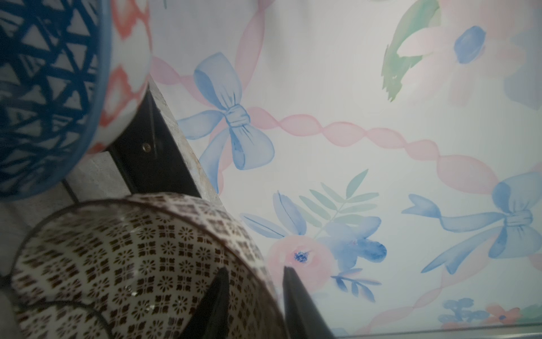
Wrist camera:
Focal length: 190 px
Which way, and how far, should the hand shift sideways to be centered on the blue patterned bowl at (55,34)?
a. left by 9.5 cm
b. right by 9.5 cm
a
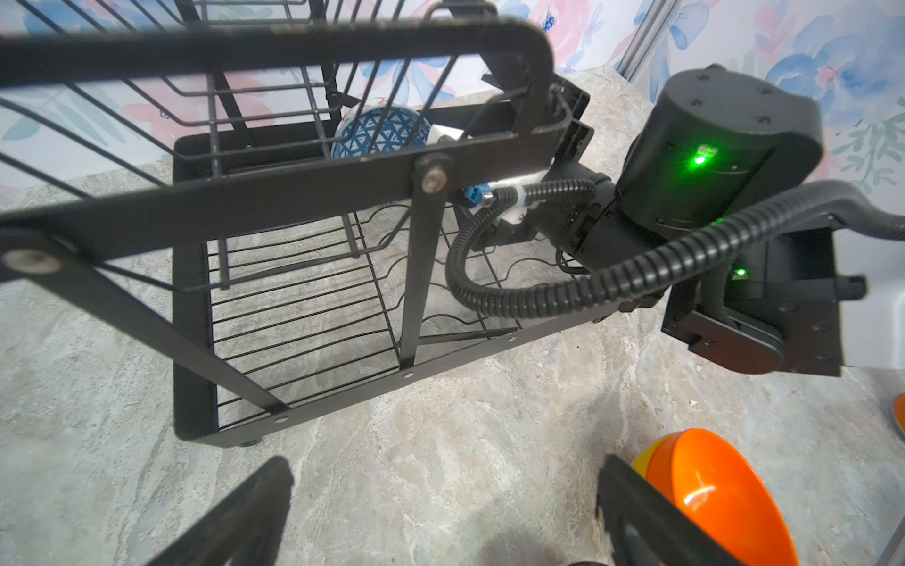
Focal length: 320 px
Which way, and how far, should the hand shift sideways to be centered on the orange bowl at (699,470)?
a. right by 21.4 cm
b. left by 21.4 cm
a
